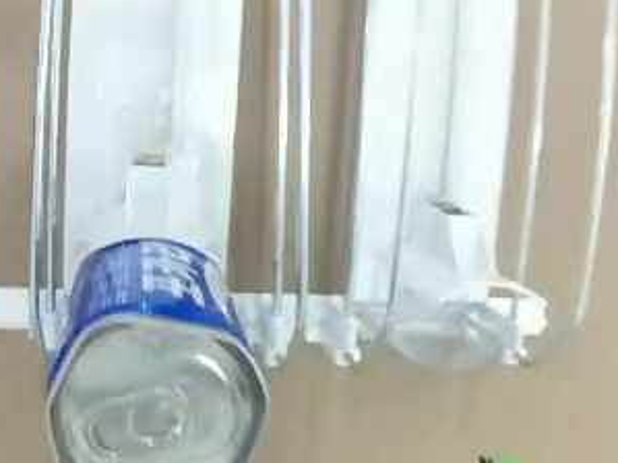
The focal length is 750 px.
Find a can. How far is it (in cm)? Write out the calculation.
Location: (158, 404)
Endpoints: (55, 357), (265, 392)
Size in the image = √((265 - 55)² + (392 - 357)²) = 213 px
Real size ≈ 4.8 cm
Distance from the camera = focal length · real size / size in the image = 750 · 4.8 / 213 = 16.9 cm
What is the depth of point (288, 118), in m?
0.29
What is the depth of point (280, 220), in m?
0.30
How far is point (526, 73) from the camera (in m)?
0.30
